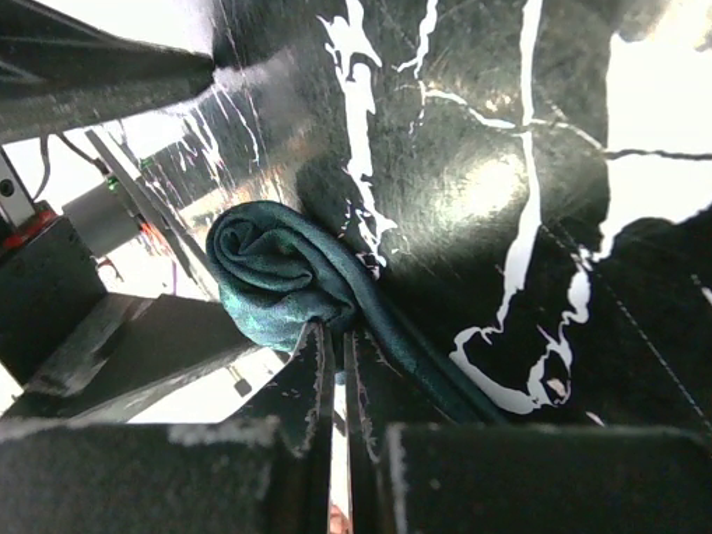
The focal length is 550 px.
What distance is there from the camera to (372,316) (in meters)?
0.124

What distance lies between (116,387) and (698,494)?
17.6 centimetres

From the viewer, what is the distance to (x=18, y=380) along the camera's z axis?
0.179 metres

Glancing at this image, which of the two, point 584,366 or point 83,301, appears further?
point 83,301

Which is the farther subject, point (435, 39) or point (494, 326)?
point (494, 326)

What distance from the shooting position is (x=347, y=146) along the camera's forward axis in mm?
100

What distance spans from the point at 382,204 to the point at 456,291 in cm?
2.1

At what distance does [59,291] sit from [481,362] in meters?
0.155

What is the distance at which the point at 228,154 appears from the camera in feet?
0.566

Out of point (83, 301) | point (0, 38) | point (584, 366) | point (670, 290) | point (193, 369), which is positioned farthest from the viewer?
point (83, 301)

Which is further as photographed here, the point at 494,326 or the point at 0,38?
the point at 0,38

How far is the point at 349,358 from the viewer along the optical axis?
11.1cm

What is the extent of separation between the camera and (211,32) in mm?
122

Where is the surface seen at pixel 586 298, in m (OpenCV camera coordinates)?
(0.029, 0.004, 0.069)

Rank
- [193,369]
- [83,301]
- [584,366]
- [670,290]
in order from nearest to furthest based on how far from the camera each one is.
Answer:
[670,290]
[584,366]
[193,369]
[83,301]

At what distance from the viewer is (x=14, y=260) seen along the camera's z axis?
17.1 centimetres

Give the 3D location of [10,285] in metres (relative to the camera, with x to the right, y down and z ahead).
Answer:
(-0.109, 0.006, 0.170)

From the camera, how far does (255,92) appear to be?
0.122m

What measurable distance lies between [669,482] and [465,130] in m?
0.048

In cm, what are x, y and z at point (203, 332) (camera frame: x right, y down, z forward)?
(-5.3, 2.2, 18.9)

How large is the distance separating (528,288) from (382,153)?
1.26 inches

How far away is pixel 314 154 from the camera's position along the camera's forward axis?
115mm
